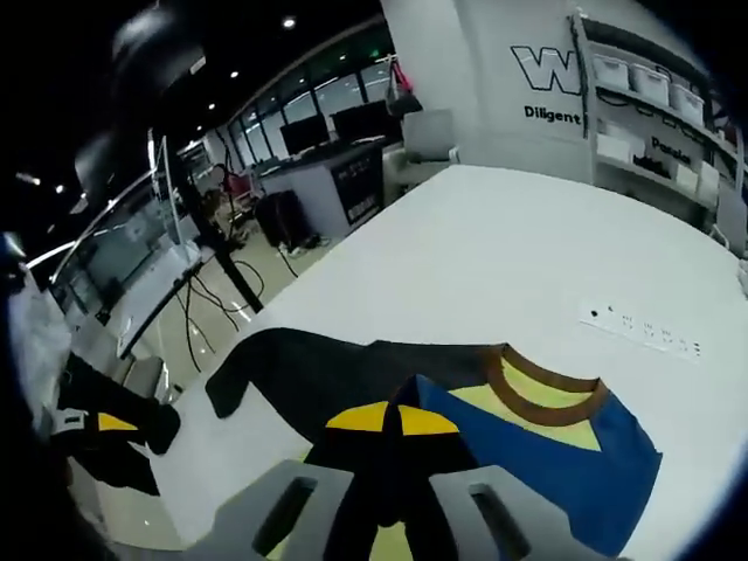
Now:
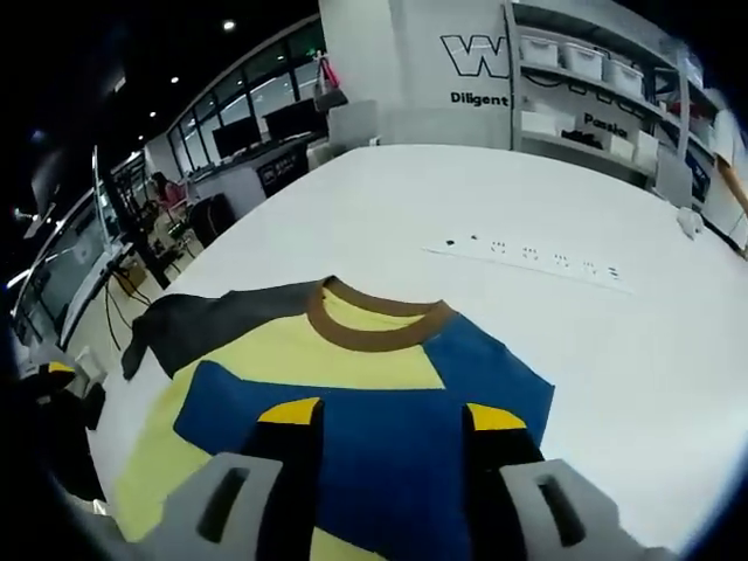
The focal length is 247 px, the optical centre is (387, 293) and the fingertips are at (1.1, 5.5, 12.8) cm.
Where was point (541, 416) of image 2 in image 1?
[653, 475]
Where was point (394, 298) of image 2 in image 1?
[561, 373]
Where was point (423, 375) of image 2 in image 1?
[590, 445]
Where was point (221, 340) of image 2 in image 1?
[374, 397]
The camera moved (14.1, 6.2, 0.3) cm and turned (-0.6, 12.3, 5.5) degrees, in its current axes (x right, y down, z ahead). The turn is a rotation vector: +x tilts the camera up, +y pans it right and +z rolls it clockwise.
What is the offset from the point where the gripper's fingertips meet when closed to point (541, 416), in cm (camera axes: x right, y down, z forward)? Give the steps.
In image 1: (653, 475)
Lens distortion: too large to triangulate
Estimated depth ≈ 13.4 cm
Right of the camera ≈ 10.9 cm
Down from the camera ≈ 8.8 cm
Offset = (right, down, depth) - fingertips = (10.9, 8.8, 13.4) - (1.1, 5.5, 12.8) = (9.8, 3.3, 0.6) cm
Between the fingers? no
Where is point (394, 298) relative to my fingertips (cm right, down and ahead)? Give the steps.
In image 1: (561, 373)
Lens distortion: too large to triangulate
Estimated depth ≈ 24.2 cm
Right of the camera = (x - centre x) × depth / focal length = (394 - 387) × 24.2 / 247 = 0.7 cm
Down from the camera = (y - centre y) × depth / focal length = (298 - 293) × 24.2 / 247 = 0.5 cm
Offset = (right, down, depth) - fingertips = (0.7, 0.5, 24.2) - (1.1, 5.5, 12.8) = (-0.4, -5.0, 11.4) cm
Between the fingers? no
